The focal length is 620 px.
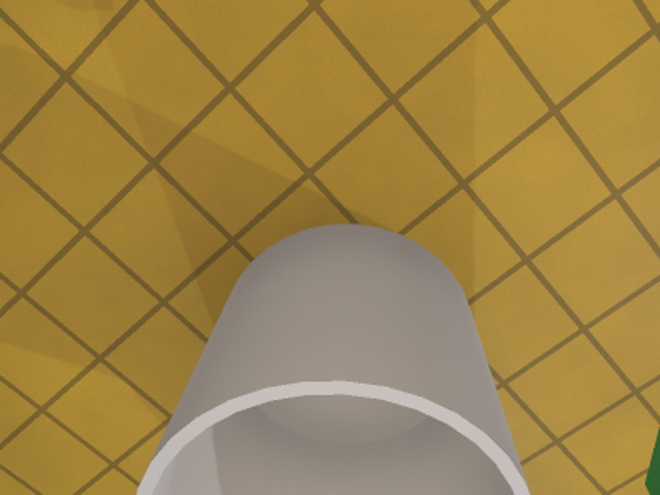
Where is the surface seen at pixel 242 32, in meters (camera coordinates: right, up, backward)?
(-0.024, 0.060, -0.181)

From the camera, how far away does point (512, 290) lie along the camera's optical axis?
8.04 inches

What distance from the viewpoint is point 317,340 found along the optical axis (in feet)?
0.427

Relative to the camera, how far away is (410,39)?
17.8 centimetres

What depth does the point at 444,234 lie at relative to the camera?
19.9 cm

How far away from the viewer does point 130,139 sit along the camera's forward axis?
7.63 inches

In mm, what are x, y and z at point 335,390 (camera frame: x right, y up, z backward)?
(1, -27, -116)

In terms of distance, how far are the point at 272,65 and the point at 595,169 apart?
102 millimetres

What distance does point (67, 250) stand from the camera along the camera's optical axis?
20.9cm

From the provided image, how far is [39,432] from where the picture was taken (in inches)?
9.32

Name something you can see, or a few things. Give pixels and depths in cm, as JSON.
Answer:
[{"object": "mug", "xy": [339, 482], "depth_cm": 20.7}]

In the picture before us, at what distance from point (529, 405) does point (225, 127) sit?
14.2cm

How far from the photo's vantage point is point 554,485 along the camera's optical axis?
0.233 m
